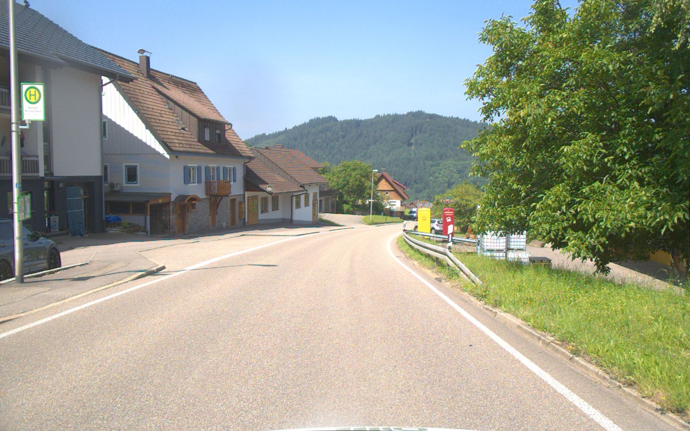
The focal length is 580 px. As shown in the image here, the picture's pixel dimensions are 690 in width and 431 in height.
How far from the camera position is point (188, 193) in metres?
41.7

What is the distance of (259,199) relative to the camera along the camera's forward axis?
56705mm

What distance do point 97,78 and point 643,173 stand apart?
29.8 metres

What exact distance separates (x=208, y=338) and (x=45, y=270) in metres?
8.55

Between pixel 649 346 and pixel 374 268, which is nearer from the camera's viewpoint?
pixel 649 346

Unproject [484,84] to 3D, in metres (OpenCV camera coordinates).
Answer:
(3.19, -2.90, 13.80)

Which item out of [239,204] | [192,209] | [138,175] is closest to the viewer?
[138,175]

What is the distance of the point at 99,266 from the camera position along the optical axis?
14951 millimetres

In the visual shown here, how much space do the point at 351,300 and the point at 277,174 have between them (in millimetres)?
53005

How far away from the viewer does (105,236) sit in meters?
31.8

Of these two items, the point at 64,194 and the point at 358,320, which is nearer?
the point at 358,320

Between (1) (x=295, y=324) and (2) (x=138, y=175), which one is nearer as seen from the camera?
(1) (x=295, y=324)

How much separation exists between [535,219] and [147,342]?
9391 mm

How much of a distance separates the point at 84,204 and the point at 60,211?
130 inches

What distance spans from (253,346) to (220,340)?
424mm

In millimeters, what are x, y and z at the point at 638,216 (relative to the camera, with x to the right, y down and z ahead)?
(5454, 71, 10985)

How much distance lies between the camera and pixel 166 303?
9.55 m

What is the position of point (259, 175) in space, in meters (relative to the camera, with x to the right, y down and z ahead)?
(-8.85, -3.33, 56.19)

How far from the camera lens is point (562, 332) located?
6980mm

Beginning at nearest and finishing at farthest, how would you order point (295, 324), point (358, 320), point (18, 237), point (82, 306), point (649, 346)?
point (649, 346), point (295, 324), point (358, 320), point (82, 306), point (18, 237)

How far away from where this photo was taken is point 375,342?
7101mm

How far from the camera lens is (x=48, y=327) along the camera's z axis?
293 inches

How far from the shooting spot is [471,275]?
40.2ft
